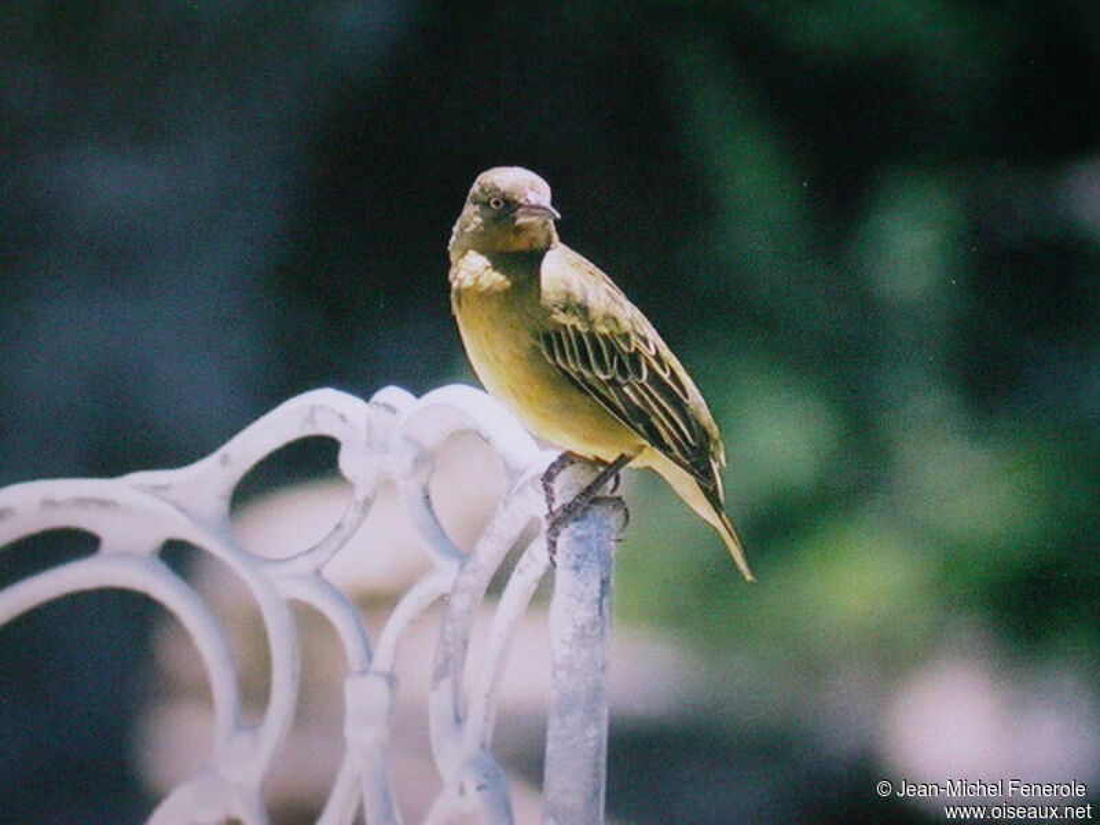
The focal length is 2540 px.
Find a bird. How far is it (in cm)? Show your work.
Location: (576, 352)
Edges: (465, 204), (750, 579)
Size in the image = sqrt((750 - 465)^2 + (579 - 204)^2) = 471 px
Physical size: about 15.2 cm
Distance = focal length * physical size / size in the image = 2540 * 15.2 / 471 = 82.0 cm
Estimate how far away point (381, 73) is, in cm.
100.7
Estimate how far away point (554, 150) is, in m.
0.98
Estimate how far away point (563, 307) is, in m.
0.81
